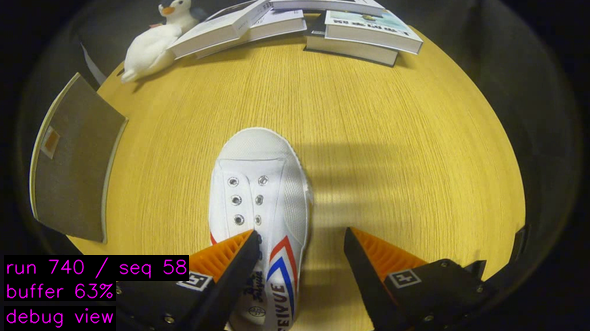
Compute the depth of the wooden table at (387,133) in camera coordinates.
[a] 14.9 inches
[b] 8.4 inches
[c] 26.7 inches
[b] 8.4 inches
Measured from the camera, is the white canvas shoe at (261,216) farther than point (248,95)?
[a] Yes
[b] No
[b] No
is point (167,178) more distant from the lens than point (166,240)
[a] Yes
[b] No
[a] Yes
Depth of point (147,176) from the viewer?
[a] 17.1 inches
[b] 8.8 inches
[b] 8.8 inches
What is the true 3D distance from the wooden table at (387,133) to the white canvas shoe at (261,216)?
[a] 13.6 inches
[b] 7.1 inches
[b] 7.1 inches
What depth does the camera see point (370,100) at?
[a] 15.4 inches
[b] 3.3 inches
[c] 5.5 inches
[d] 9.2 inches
[d] 9.2 inches
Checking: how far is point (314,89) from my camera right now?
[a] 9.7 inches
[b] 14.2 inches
[a] 9.7 inches
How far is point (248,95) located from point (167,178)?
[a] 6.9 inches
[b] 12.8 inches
[a] 6.9 inches
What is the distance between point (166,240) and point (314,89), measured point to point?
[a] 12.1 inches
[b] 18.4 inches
[a] 12.1 inches
